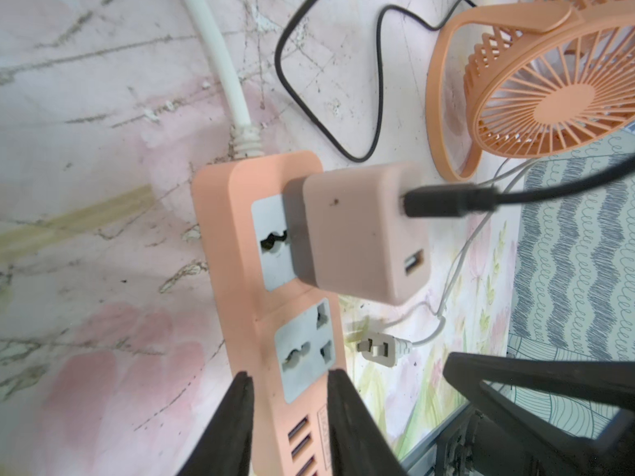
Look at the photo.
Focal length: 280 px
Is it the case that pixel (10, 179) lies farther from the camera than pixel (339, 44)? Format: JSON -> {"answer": false}
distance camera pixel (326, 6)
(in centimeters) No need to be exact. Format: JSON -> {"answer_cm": 16}
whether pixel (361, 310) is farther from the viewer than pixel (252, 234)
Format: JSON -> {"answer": true}
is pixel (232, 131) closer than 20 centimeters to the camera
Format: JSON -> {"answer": true}
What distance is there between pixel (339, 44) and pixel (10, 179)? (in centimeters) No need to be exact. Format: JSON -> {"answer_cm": 17}
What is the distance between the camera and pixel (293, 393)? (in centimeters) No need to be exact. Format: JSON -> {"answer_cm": 12}
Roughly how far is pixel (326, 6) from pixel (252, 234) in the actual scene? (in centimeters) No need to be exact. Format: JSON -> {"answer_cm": 14}
